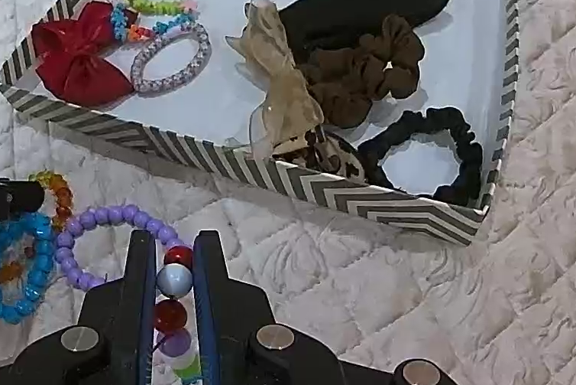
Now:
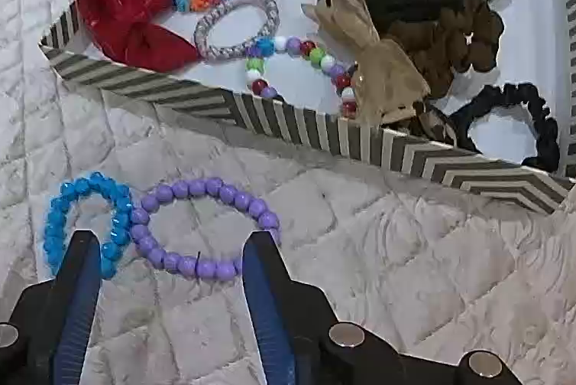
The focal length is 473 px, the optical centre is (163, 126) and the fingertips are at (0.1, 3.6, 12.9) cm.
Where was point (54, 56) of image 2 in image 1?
[5, 90]
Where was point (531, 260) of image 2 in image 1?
[441, 293]
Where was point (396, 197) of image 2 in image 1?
[302, 226]
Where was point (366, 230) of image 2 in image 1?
[266, 258]
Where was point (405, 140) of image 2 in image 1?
[297, 171]
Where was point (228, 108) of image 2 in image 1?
[145, 140]
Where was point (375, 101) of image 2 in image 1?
[273, 132]
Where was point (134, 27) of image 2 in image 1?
[76, 61]
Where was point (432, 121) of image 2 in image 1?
[329, 151]
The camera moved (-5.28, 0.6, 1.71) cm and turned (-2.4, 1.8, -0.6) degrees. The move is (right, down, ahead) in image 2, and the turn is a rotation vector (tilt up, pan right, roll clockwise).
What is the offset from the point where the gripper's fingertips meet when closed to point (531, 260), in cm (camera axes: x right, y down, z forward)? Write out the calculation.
In image 1: (441, 293)
Lens distortion: too large to triangulate
Estimated depth ≈ 16.2 cm
Right of the camera ≈ 16.9 cm
Down from the camera ≈ 6.1 cm
Offset = (right, down, depth) − fingertips = (16.9, 6.1, 16.2) − (0.1, 3.6, 12.9) = (16.8, 2.5, 3.3) cm
Between the fingers? no
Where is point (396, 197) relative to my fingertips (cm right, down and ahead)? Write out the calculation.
In image 1: (302, 226)
Lens distortion: too large to triangulate
Estimated depth ≈ 20.8 cm
Right of the camera ≈ 11.3 cm
Down from the camera ≈ 3.4 cm
Offset = (right, down, depth) − fingertips = (11.3, 3.4, 20.8) − (0.1, 3.6, 12.9) = (11.2, -0.2, 7.9) cm
Between the fingers? no
